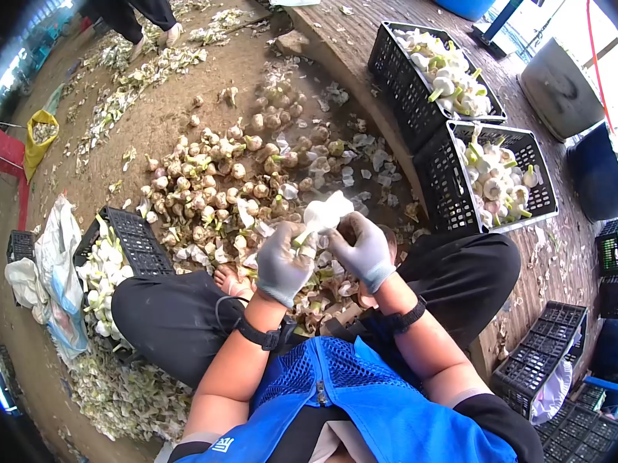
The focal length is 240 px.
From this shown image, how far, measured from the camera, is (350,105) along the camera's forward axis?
0.828 metres

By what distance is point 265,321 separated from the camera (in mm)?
331

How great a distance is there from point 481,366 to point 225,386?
2.919 feet

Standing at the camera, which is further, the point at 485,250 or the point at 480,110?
the point at 480,110

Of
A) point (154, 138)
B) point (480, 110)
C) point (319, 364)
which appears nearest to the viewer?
point (319, 364)

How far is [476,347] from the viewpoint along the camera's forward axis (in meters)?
0.623

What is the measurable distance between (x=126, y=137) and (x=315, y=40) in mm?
944

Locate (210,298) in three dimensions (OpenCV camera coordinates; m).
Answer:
(-0.192, 0.130, 0.421)

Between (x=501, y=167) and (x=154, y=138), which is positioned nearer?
(x=501, y=167)

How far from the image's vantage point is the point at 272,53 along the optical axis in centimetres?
86.6

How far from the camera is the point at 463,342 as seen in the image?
331mm

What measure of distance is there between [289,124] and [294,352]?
72.7 centimetres

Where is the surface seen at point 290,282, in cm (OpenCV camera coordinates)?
(-2.7, 7.2, 32.9)

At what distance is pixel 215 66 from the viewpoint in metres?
0.864

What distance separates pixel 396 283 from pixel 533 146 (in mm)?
757

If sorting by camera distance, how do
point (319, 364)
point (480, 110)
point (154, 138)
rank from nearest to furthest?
point (319, 364) < point (480, 110) < point (154, 138)

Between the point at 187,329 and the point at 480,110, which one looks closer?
the point at 187,329

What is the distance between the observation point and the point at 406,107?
0.634 metres

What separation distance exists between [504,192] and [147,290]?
0.869 m

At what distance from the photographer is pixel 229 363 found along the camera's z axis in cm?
30.2

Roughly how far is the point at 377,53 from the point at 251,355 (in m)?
0.961

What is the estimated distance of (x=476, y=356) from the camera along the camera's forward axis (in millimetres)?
638

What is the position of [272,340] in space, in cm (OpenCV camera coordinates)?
(-5.7, 16.8, 33.8)
